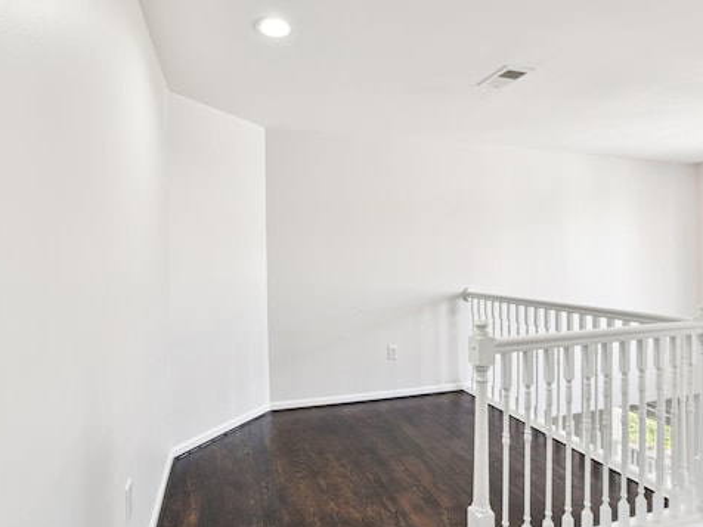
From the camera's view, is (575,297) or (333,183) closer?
(333,183)

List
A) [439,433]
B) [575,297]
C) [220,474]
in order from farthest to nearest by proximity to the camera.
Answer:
[575,297] > [439,433] > [220,474]

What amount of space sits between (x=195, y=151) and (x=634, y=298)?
488 centimetres

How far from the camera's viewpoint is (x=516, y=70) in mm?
2365

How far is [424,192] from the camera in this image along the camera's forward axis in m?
3.77

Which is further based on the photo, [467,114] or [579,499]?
[467,114]

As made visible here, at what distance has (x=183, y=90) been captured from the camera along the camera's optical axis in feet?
8.39

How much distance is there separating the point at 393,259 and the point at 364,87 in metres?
1.57

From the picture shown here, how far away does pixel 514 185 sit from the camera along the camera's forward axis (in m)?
4.09

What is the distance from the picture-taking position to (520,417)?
304 cm

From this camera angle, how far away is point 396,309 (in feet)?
12.0

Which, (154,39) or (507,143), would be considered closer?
(154,39)

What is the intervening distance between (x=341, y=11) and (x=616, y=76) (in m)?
1.82

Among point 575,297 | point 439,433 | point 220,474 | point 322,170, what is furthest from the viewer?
point 575,297

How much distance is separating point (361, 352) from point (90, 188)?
9.09 feet

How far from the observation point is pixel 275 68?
90.8 inches

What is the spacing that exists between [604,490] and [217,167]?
9.57ft

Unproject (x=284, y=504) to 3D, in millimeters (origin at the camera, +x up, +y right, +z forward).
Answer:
(-1262, -356, 2094)

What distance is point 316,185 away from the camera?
3440 mm

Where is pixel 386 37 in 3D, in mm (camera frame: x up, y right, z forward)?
(1146, 174, 1993)

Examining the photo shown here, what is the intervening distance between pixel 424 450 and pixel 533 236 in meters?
2.56

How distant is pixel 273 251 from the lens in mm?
3337

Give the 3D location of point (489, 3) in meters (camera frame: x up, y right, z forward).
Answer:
(1.14, 0.60, 1.73)
